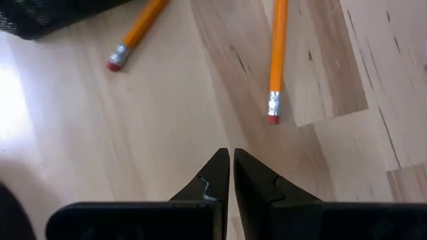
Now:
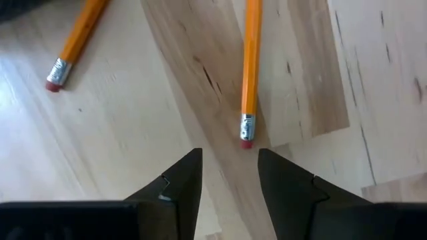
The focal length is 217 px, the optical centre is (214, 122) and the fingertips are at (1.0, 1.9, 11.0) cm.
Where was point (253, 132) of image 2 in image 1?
[280, 109]
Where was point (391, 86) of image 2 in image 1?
[403, 71]
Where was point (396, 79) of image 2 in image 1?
[406, 65]
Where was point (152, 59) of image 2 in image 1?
[195, 48]
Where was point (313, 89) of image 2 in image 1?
[332, 72]
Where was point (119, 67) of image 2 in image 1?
[167, 54]
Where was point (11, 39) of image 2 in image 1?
[85, 32]
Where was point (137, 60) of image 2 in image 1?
[183, 49]
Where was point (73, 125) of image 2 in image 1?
[122, 102]
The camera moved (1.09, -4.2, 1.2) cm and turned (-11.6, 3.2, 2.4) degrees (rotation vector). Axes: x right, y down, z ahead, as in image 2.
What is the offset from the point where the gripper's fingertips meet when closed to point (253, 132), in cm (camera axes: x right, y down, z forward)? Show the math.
Match in image 1: (280, 109)
Lens distortion: small
Corrected for the turn = (280, 109) rotated by (11.6, -3.2, -2.4) degrees = (267, 62)
Shift in y = 62 - 132 = -70 px
Pixels from centre = 62 - 122 = -60 px
Depth = (focal length * move down - pixels from centre * move ahead) / shift = (217 * (-4.2) - (-60) * 1.2) / (-70) = (-911.4 - (-72)) / (-70) = -839.4 / (-70) = 12.0 cm
Right of the camera = (x - centre x) * depth / focal length = (253 - 214) * 12.0 / 217 = 2.2 cm
Down from the camera = (y - centre y) * depth / focal length = (132 - 122) * 12.0 / 217 = 0.6 cm
From the fingertips = (right, down, depth) - fingertips = (2.2, 0.6, 12.0) - (1.0, 1.9, 11.0) = (1.2, -1.3, 1.0) cm
Would closing now pinch that exact spot? maybe
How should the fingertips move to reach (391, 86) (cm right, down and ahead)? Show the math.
Match in image 1: (403, 71)
Lens distortion: small
Corrected for the turn = (403, 71) rotated by (11.6, -3.2, -2.4) degrees = (392, 17)
Shift in y = 17 - 86 = -69 px
Pixels from centre = 17 - 122 = -105 px
Depth = (focal length * move down - pixels from centre * move ahead) / shift = (217 * (-4.2) - (-105) * 1.2) / (-69) = (-911.4 - (-126)) / (-69) = -785.4 / (-69) = 11.4 cm
Right of the camera = (x - centre x) * depth / focal length = (391 - 214) * 11.4 / 217 = 9.3 cm
Down from the camera = (y - centre y) * depth / focal length = (86 - 122) * 11.4 / 217 = -1.9 cm
From the fingertips = (right, down, depth) - fingertips = (9.3, -1.9, 11.4) - (1.0, 1.9, 11.0) = (8.3, -3.8, 0.4) cm
Would closing now pinch that exact spot? no
